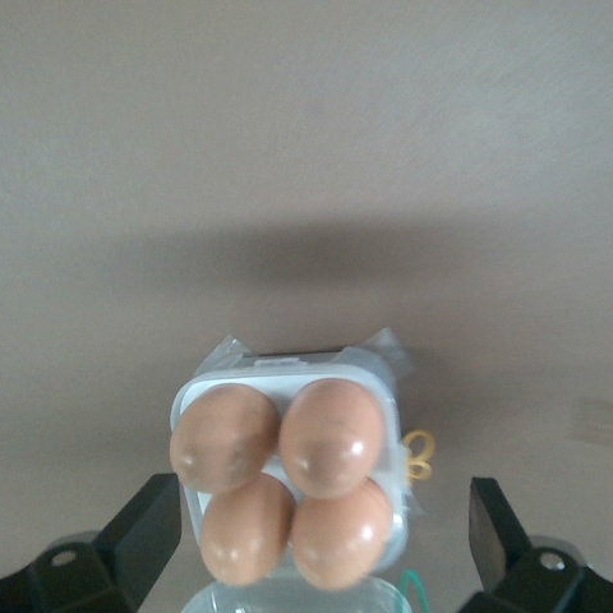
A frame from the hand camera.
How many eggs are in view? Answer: There are four eggs.
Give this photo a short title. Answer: Brown eggs near a gripper
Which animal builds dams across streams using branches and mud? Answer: The beaver
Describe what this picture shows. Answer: Brown eggs sit in a small white container on a plain greyish-beige surface, with two dark gripper fingers at the lower corners and small yellow and green loops nearby.
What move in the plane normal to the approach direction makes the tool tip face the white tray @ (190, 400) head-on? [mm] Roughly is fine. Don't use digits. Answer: Left by sixty-three millimetres; up by fourteen millimetres
